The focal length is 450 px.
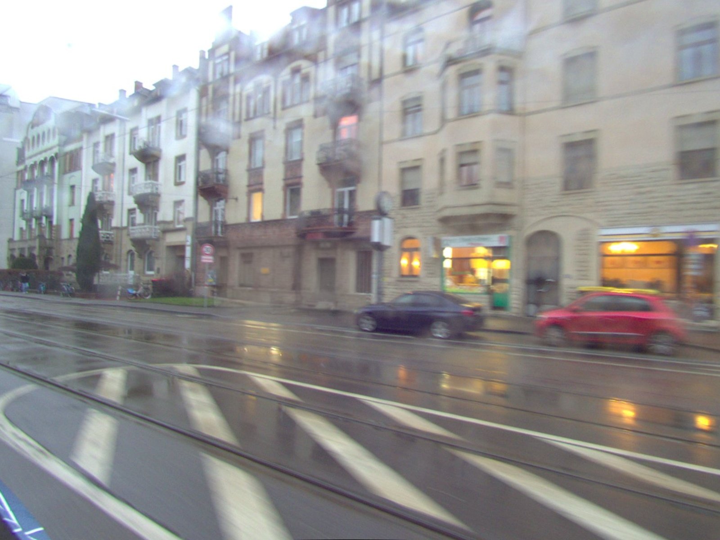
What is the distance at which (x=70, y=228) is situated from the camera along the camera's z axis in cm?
4713

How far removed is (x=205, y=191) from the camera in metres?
31.7

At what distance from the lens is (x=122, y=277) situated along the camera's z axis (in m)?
36.3

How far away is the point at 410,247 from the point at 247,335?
14.3 metres

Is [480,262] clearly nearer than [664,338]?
No

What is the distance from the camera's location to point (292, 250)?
27.1 metres

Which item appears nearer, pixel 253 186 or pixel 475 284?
pixel 475 284

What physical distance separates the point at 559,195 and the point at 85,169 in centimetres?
4464

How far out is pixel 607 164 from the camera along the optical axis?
57.2 feet

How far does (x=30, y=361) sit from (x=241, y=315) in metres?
13.6

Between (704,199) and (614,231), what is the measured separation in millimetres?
2854

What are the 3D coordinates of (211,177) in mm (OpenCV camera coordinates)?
(-10785, -6501, 32392)

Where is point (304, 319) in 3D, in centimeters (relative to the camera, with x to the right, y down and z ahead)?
(-241, 208, 1947)

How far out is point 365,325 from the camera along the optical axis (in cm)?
1564

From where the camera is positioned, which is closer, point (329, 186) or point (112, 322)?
point (112, 322)

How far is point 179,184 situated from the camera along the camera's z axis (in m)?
35.1

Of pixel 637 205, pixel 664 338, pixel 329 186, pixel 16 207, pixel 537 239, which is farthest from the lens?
pixel 16 207

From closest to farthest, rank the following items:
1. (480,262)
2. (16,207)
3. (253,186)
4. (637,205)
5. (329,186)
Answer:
1. (637,205)
2. (480,262)
3. (329,186)
4. (253,186)
5. (16,207)

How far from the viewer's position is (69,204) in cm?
4713

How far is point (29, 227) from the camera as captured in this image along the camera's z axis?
52.6 m

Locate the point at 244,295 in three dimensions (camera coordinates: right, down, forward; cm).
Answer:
(-768, 164, 2966)

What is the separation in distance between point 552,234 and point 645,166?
395 cm

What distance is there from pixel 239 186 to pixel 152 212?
35.6 feet
